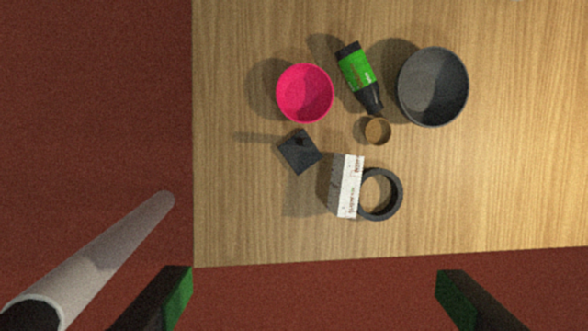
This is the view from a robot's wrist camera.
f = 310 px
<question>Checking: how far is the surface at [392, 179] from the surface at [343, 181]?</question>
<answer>11cm</answer>
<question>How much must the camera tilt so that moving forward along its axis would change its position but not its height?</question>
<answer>78 degrees</answer>
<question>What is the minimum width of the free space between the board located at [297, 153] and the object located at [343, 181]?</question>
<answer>2cm</answer>
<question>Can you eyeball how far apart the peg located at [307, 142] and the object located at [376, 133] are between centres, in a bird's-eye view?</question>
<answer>14cm</answer>
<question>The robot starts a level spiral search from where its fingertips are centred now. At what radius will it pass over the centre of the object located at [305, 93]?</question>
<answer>15cm</answer>
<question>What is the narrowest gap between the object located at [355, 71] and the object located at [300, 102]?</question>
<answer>3cm</answer>
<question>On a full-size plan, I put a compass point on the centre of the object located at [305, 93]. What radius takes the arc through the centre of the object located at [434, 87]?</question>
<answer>22cm</answer>
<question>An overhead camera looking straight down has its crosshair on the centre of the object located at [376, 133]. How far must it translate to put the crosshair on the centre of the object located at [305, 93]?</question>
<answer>15cm</answer>
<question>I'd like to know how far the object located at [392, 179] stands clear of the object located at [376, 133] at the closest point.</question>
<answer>4cm</answer>
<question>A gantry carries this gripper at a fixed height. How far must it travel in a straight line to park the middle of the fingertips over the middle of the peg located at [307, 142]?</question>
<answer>9cm</answer>
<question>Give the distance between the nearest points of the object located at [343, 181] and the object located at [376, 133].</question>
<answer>3cm</answer>
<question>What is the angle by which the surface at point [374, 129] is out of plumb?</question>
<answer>90 degrees</answer>
